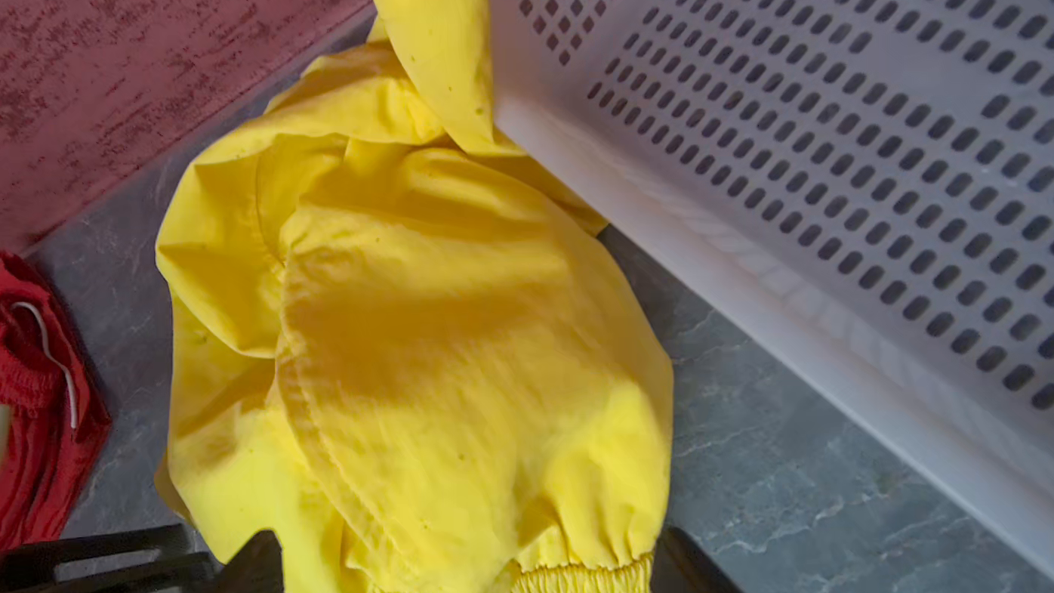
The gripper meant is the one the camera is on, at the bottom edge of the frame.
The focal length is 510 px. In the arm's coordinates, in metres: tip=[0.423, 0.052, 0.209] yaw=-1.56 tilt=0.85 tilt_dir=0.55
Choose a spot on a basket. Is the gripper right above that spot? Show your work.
Basket: pixel (882, 143)
Going straight down, the gripper lands at: (618, 473)
Offset right in the picture ≈ 0.114 m
Offset up in the picture ≈ 0.131 m
Picture right, in the arm's axes = (cos(yaw), sin(yaw)) = (cos(-1.56), sin(-1.56)) = (0.011, -1.000)
Picture up, in the arm's axes = (-sin(yaw), cos(yaw)) = (1.000, 0.011)
Move = offset right × picture right + offset up × picture up = 0.114 × (0.011, -1.000) + 0.131 × (1.000, 0.011) = (0.132, -0.113) m
Target = tip + move = (0.423, 0.052) + (0.132, -0.113) = (0.555, -0.061) m
Distance to move = √(0.132² + (-0.113)²) = 0.174 m
Lined up (within 0.02 m)? 0.174 ≥ 0.02, so no
